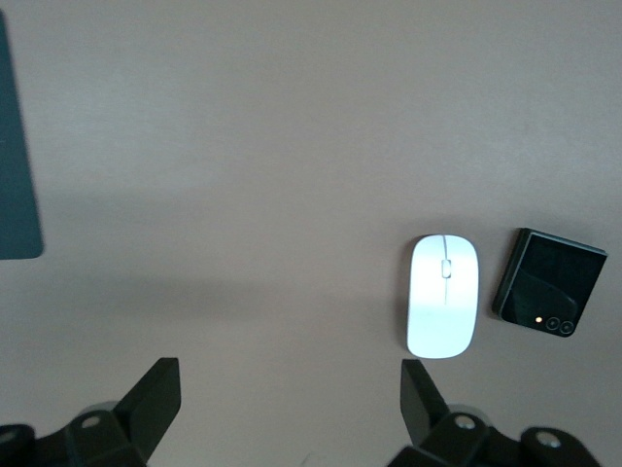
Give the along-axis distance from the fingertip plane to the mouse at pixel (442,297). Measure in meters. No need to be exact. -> 0.15 meters.
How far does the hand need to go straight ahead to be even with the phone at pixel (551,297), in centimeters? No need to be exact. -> 16 centimeters.
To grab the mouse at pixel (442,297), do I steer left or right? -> Right.
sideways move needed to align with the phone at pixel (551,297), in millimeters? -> Right: 218 millimeters.
